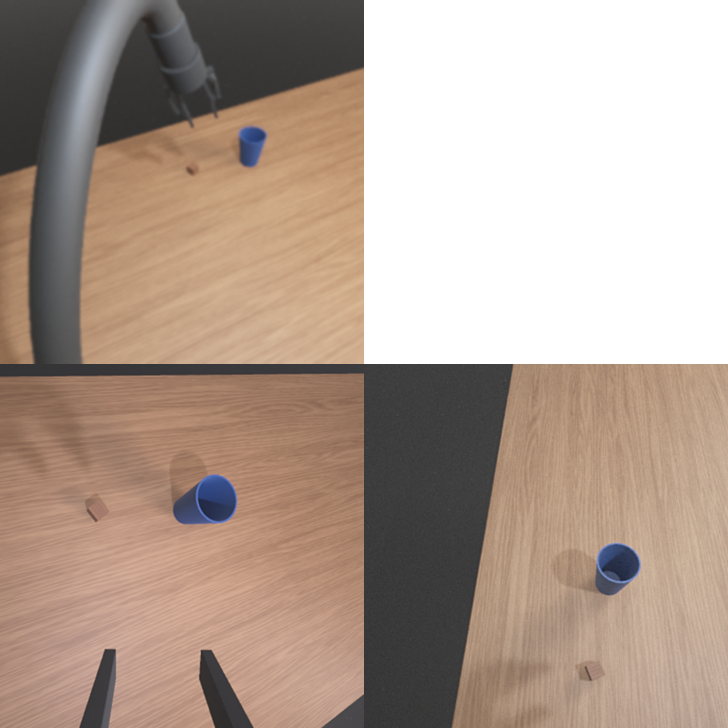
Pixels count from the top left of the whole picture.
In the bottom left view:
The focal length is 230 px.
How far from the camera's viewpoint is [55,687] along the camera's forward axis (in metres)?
0.347

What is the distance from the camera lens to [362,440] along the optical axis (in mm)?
788

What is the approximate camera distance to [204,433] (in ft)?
1.688

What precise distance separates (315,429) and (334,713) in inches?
29.56

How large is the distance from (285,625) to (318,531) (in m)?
0.263

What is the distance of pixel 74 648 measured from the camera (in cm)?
36.4

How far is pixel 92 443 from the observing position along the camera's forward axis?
1.297ft

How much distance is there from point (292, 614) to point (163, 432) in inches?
20.57

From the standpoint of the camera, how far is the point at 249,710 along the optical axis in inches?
21.17

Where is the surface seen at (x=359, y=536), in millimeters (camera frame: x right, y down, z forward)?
(496, -25, 758)

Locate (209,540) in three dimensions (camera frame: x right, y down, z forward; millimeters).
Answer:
(53, -12, 508)

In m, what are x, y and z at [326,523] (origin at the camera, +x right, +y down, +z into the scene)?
(0.375, -0.059, 0.691)

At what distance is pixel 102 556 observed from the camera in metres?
0.395

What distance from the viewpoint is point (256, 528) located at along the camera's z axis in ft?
1.880

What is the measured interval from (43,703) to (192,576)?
342 millimetres

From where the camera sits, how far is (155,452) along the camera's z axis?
1.495 ft
